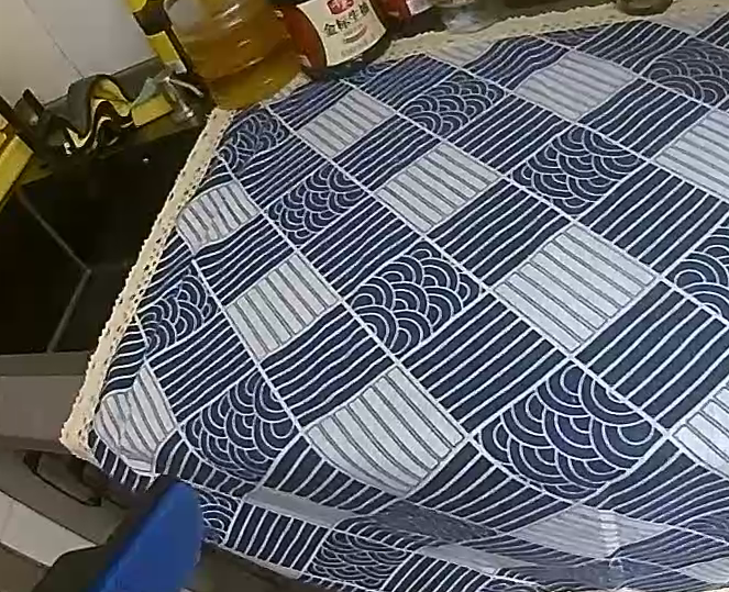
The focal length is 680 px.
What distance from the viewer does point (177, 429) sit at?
1.510ft

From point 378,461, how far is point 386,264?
15.0 centimetres

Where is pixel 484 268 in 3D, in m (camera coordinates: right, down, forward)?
(0.078, -0.018, 0.436)

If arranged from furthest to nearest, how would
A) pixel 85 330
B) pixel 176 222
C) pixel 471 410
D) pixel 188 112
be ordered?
pixel 85 330
pixel 188 112
pixel 176 222
pixel 471 410

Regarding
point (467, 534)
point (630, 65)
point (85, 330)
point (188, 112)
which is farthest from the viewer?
point (85, 330)

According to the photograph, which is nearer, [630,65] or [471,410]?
[471,410]

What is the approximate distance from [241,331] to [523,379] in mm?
221

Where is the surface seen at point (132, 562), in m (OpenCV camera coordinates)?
(-0.038, 0.042, 0.097)

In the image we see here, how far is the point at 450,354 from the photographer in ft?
1.330

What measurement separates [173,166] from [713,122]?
2.027 ft

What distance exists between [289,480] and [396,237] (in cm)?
18.7

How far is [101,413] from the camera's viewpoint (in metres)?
0.500

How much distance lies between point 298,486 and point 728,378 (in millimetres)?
273

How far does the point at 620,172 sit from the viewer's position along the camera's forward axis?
435mm

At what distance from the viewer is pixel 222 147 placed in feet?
2.235

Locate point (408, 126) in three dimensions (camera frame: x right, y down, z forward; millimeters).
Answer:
(36, -145, 568)

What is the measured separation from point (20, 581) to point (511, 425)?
3.168 ft

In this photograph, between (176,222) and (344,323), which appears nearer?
(344,323)

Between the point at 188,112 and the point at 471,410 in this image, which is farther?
the point at 188,112

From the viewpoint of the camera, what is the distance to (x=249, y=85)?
27.68 inches

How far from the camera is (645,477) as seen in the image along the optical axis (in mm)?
320

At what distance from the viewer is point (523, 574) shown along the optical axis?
533 mm

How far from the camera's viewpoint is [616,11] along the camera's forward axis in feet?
1.830
